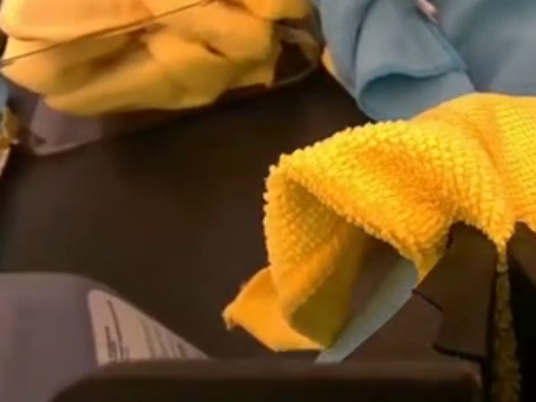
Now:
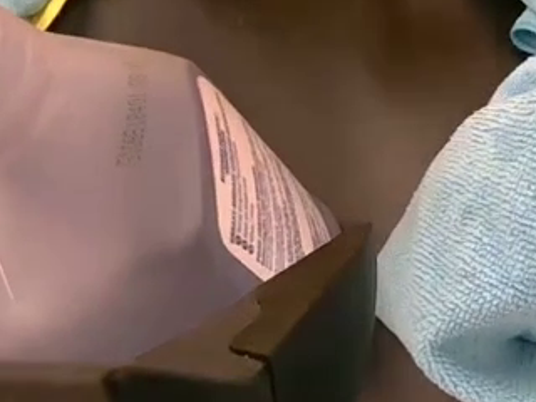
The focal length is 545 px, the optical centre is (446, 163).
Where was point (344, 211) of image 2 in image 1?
hidden
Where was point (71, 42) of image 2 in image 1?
out of view
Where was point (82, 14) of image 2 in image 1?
[1, 197]
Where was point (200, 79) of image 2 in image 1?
[91, 293]
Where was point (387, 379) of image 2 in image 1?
out of view
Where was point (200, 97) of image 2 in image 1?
[89, 312]
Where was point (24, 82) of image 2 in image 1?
out of view
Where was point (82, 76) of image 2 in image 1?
out of view
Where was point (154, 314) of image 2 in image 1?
out of view
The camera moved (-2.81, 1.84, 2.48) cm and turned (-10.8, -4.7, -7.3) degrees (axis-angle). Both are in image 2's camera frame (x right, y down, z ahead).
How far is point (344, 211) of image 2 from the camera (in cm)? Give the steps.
In image 1: hidden, so can't triangulate
Depth ~ 25.9 cm
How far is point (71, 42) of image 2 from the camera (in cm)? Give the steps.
In image 1: out of view, so can't triangulate
Depth ~ 14.0 cm
